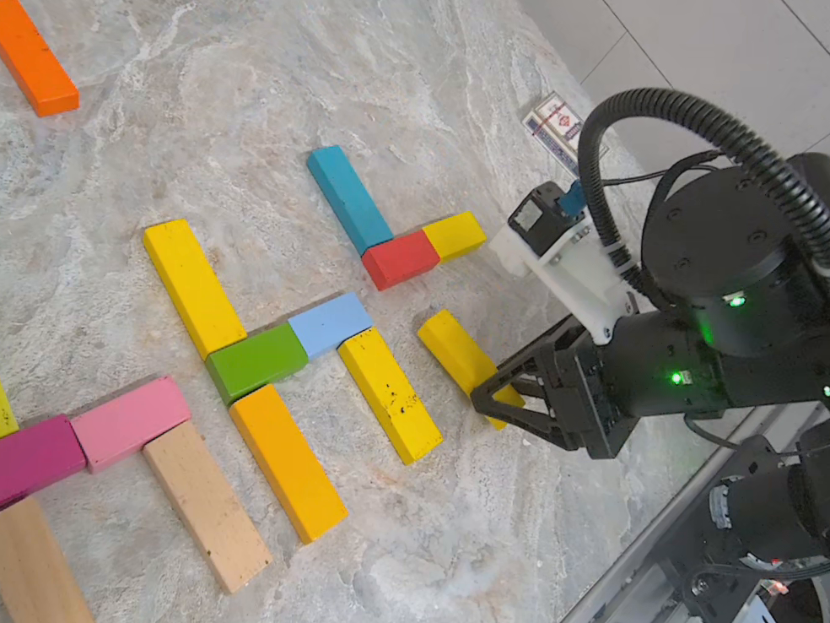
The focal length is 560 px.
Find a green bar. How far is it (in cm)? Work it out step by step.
Pixel: (263, 358)
Edge pixels: (215, 382), (298, 340)
Apparent span = √((298 − 215)² + (382 − 340)²) = 93 px
Real span ≈ 6.0 cm
Depth = focal length × real span / apparent span = 560 × 6.0 / 93 = 36.1 cm
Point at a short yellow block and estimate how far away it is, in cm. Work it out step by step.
Pixel: (381, 379)
Edge pixels: (355, 336), (426, 454)
Apparent span = √((426 − 355)² + (454 − 336)²) = 138 px
Real span ≈ 8.9 cm
Depth = focal length × real span / apparent span = 560 × 8.9 / 138 = 36.1 cm
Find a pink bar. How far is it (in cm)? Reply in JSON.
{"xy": [134, 418], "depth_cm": 31.6}
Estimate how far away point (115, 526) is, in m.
0.296
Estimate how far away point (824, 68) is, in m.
0.570
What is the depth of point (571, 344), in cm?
33.2
